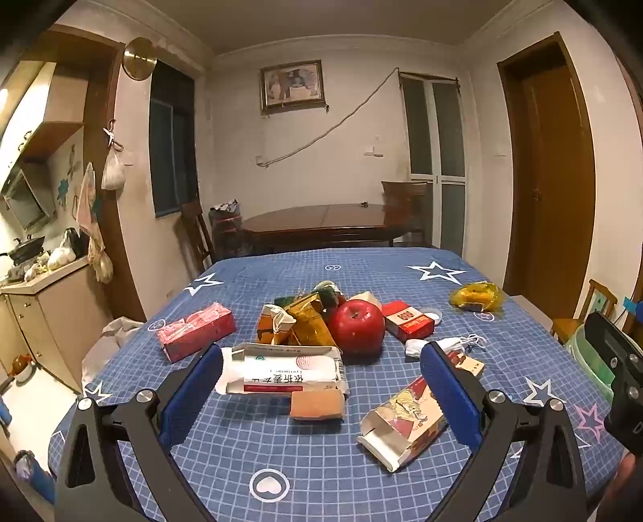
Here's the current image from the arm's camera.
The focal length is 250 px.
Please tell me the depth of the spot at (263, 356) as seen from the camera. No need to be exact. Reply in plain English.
The spot at (263, 356) appears at a camera distance of 0.26 metres.
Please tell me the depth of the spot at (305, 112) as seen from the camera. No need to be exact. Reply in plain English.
The spot at (305, 112) appears at a camera distance of 1.93 metres.
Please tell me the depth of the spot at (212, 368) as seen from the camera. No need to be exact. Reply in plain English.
The spot at (212, 368) appears at a camera distance of 0.09 metres.
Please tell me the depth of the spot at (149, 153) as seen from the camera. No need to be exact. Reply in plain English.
The spot at (149, 153) appears at a camera distance of 1.24 metres.
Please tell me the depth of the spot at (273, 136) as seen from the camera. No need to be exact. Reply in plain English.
The spot at (273, 136) appears at a camera distance of 2.03 metres.
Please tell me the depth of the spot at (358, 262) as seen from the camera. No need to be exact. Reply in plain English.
The spot at (358, 262) appears at a camera distance of 0.67 metres.
